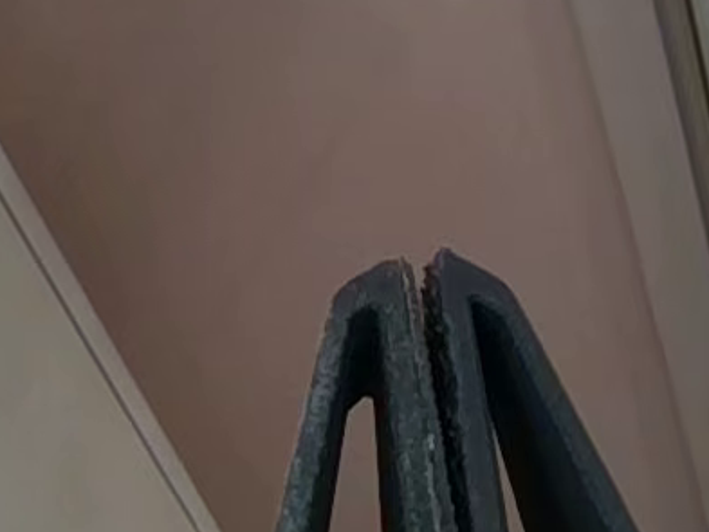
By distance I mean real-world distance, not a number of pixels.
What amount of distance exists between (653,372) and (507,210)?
4.83 inches

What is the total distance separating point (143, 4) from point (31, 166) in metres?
0.100

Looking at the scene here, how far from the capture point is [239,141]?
1.866 ft

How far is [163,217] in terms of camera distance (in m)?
0.588

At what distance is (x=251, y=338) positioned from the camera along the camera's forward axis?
24.36 inches

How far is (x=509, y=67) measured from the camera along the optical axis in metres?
0.550

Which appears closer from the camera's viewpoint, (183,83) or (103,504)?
(103,504)

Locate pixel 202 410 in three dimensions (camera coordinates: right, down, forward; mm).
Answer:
(-84, 81, 639)

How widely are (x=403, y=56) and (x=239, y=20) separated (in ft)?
0.254

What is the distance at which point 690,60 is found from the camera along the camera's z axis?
0.522 metres

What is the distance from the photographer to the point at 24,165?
575mm

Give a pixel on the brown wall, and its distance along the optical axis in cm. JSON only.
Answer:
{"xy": [240, 47], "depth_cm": 54.9}

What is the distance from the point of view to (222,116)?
563mm

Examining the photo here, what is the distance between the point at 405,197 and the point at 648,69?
12.9 cm

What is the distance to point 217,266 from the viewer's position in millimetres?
599

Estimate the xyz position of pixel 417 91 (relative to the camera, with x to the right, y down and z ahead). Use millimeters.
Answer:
(29, -81, 557)
